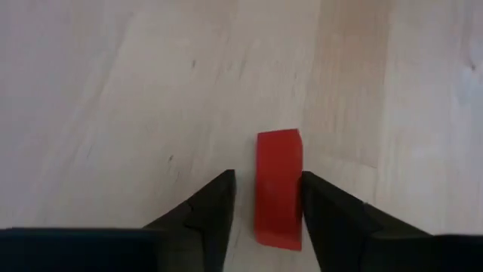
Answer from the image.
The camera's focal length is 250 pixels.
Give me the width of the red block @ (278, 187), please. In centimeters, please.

1.9 cm

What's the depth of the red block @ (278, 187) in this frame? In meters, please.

0.102 m

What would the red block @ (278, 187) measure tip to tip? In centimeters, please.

4.9 cm

